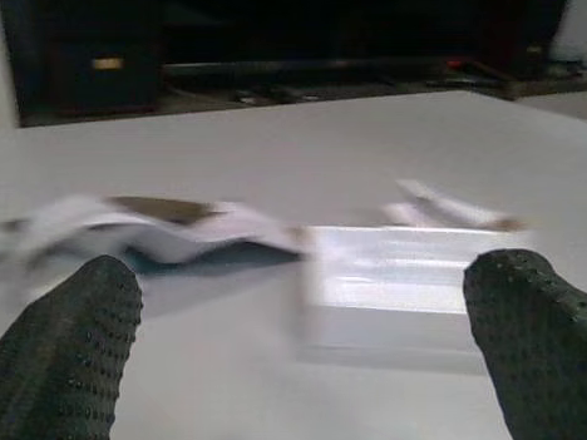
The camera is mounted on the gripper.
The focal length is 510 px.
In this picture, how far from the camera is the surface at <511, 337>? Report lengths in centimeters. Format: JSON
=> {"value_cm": 8.7}
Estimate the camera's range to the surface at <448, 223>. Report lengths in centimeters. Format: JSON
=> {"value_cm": 44.3}
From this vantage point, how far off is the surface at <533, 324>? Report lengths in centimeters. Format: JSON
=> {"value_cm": 8.1}
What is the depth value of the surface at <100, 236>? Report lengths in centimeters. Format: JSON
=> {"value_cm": 32.4}
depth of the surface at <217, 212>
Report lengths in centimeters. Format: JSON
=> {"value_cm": 41.3}
